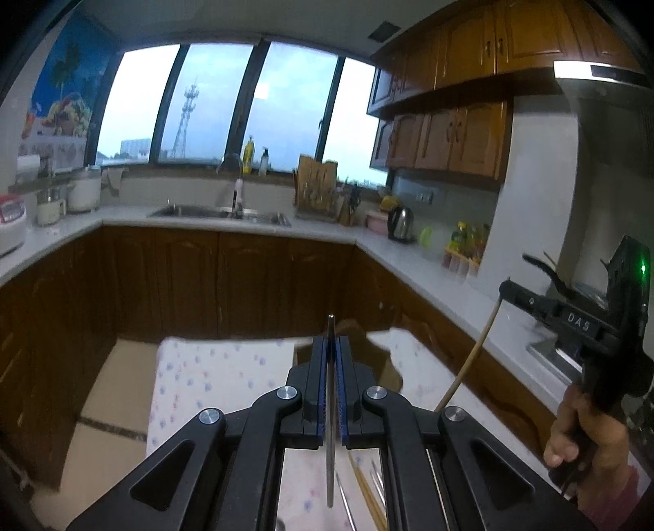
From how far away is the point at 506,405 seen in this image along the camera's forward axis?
17.77 inches

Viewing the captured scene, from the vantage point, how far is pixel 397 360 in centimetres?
56.8

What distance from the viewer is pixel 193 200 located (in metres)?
1.483

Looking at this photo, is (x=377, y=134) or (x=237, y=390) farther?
(x=377, y=134)

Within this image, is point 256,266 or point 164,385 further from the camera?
point 256,266

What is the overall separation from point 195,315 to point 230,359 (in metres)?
0.963

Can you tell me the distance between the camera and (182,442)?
5.1cm

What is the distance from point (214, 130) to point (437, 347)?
1940 mm

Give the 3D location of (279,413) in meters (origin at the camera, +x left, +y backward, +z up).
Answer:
(0.016, -0.070, -0.042)

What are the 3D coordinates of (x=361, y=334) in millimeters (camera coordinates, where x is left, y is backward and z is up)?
(-43, -345, -77)

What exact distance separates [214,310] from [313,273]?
58.8cm

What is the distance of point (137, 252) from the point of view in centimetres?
101.8

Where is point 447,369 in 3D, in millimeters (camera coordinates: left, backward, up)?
(-295, -557, -226)

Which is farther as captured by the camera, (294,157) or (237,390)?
(294,157)

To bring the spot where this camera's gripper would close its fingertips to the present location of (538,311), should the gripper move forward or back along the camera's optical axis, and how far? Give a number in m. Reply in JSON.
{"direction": "forward", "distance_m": 0.031}

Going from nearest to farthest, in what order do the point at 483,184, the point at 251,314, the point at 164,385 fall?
the point at 164,385 → the point at 483,184 → the point at 251,314

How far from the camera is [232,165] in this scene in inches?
59.21

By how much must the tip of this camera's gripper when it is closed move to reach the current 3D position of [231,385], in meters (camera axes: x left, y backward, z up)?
(0.179, -0.273, -0.157)

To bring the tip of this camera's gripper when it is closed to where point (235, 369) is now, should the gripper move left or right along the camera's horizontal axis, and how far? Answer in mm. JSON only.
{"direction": "left", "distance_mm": 183}

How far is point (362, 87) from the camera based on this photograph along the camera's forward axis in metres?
1.630

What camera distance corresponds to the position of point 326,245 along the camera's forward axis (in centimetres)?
132.8

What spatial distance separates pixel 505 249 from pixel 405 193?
3.997 ft

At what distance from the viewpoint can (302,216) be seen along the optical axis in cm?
165.8

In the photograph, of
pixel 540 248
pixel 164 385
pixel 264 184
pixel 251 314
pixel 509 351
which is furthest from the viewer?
pixel 264 184

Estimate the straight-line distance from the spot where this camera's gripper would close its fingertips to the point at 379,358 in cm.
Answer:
25.1

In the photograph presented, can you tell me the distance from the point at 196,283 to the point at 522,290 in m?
1.337

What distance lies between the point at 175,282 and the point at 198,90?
147.0cm
